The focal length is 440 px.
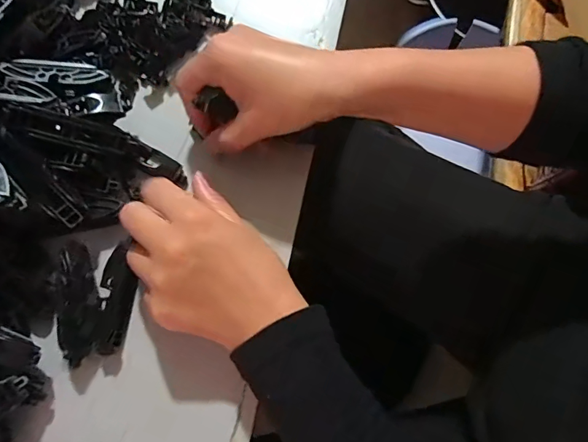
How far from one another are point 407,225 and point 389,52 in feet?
0.743

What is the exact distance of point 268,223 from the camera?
0.342 meters

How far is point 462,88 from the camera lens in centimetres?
26.5

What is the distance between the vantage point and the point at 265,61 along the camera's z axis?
0.267m

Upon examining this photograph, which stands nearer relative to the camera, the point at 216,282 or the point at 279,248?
the point at 216,282

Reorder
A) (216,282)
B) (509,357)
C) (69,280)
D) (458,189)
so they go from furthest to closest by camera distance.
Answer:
(458,189) > (509,357) > (69,280) > (216,282)

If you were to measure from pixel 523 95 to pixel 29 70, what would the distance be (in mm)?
330

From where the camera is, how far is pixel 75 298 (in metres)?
0.289

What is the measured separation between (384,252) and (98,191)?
0.289 metres

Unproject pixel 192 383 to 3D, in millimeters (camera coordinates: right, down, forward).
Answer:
(-69, 109, 298)

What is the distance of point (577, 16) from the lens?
1.342 ft

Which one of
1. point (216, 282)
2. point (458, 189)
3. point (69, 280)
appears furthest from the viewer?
point (458, 189)

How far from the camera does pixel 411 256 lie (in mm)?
460

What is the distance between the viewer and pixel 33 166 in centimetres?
28.0

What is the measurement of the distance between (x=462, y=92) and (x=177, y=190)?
0.590 ft

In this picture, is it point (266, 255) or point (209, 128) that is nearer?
point (266, 255)

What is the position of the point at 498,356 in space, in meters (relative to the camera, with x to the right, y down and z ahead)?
(0.182, 0.121, 0.402)

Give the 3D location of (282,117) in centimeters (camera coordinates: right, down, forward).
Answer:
(-0.7, -6.4, 27.6)

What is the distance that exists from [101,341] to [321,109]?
0.206 metres

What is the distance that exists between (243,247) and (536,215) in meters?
0.289

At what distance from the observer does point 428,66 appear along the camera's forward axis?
10.49 inches

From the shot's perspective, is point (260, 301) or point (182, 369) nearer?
point (260, 301)

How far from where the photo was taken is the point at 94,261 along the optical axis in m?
0.315
